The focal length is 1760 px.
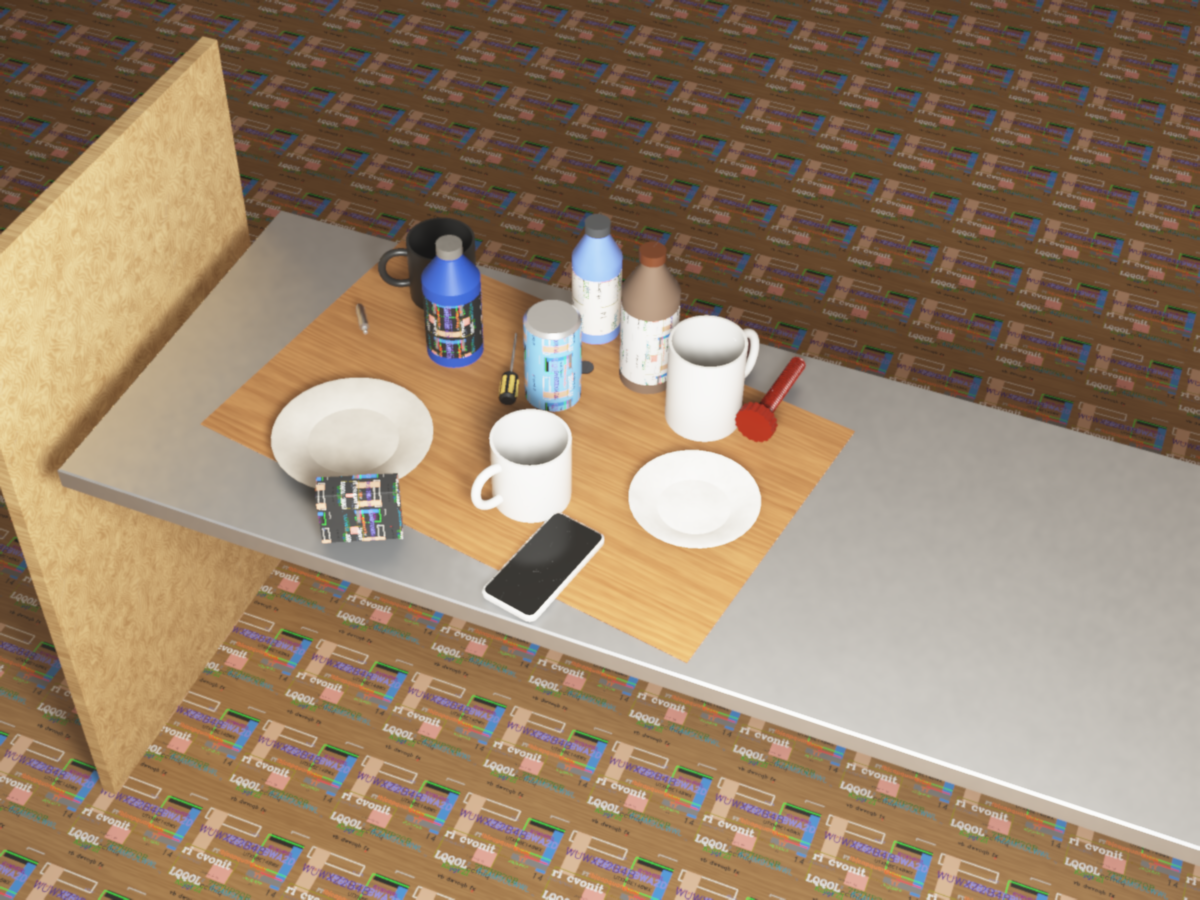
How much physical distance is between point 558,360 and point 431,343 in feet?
0.606

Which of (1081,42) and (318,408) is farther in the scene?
(1081,42)

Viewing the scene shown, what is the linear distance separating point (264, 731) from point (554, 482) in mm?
874

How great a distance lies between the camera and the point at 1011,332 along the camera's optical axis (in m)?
3.176

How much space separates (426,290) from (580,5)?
6.736 feet

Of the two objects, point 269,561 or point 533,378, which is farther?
point 269,561

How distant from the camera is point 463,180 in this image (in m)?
3.465

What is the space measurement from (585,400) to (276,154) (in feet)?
5.480

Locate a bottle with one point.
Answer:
(648, 321)

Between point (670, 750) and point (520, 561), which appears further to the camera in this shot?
point (670, 750)

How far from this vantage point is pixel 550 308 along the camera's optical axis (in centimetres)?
199.1

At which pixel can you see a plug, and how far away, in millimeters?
(362,318), 2139 millimeters

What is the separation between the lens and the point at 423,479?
197.1 centimetres

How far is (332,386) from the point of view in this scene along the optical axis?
6.735 feet

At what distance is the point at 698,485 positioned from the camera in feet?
6.447

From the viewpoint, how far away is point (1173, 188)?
11.412 feet

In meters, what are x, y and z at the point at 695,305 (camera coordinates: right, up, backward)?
(0.175, 0.264, -3.216)

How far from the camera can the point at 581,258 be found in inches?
80.74

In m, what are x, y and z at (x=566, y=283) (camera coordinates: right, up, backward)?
(-0.062, 0.308, -3.253)
